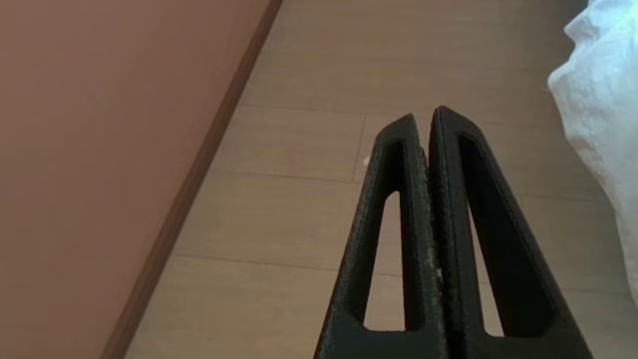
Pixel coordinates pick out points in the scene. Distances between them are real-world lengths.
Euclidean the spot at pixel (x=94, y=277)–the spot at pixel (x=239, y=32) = 64.1 cm.
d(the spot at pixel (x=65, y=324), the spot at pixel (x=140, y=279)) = 18.7 cm.
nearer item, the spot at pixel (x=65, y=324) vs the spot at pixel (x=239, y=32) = The spot at pixel (x=65, y=324).
